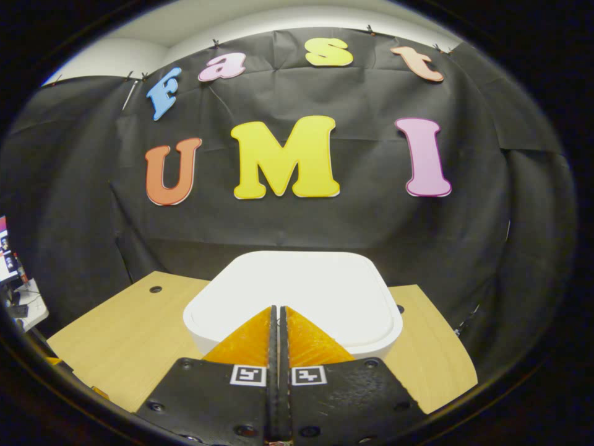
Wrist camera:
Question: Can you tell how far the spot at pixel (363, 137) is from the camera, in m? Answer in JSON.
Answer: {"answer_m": 0.546}

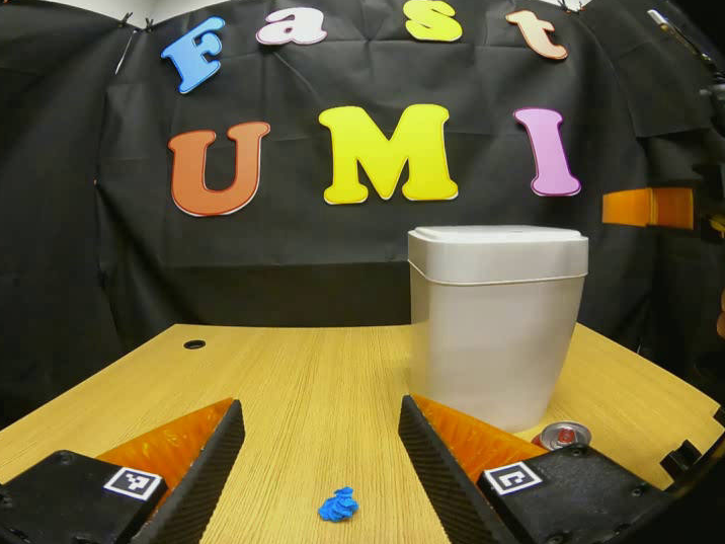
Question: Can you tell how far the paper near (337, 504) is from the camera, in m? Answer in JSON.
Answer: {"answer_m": 0.205}

